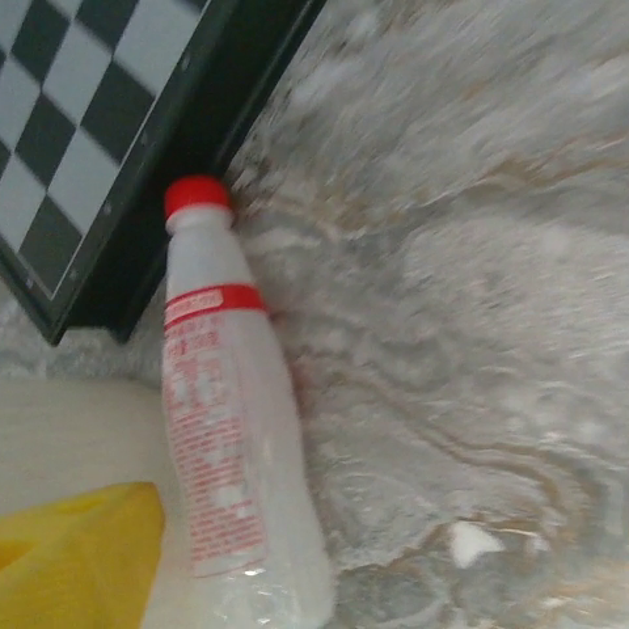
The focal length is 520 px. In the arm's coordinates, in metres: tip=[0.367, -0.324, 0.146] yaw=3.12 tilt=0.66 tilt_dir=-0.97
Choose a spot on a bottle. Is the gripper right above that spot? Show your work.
Bottle: at (257, 547)
Where the gripper would land: (523, 425)
Gap right in the picture ~ -0.092 m
Gap up in the picture ~ -0.046 m
Picture right, in the arm's axes = (cos(yaw), sin(yaw)) = (cos(3.12), sin(3.12)) = (-1.000, 0.022)
Picture up, in the arm's axes = (-sin(yaw), cos(yaw)) = (-0.022, -1.000)
Move = gap right * picture right + gap up * picture up = -0.092 * (-1.000, 0.022) + (-0.046) * (-0.022, -1.000) = (0.093, 0.044) m
Target = tip + move = (0.367, -0.324) + (0.093, 0.044) = (0.460, -0.280) m
Length of the move = sqrt(0.093**2 + 0.044**2) = 0.103 m
Lined up (within 0.02 m)? 0.103 >= 0.02, so no
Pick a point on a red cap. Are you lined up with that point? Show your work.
Red cap: at (199, 189)
Where the gripper would land: (523, 425)
Gap right in the picture ~ -0.142 m
Gap up in the picture ~ 0.107 m
Picture right, in the arm's axes = (cos(yaw), sin(yaw)) = (cos(3.12), sin(3.12)) = (-1.000, 0.022)
Picture up, in the arm's axes = (-sin(yaw), cos(yaw)) = (-0.022, -1.000)
Move = gap right * picture right + gap up * picture up = -0.142 * (-1.000, 0.022) + 0.107 * (-0.022, -1.000) = (0.140, -0.110) m
Target = tip + move = (0.367, -0.324) + (0.140, -0.110) = (0.507, -0.434) m
Length of the move = sqrt(0.140**2 + (-0.110)**2) = 0.178 m
Lined up (within 0.02 m)? 0.178 >= 0.02, so no
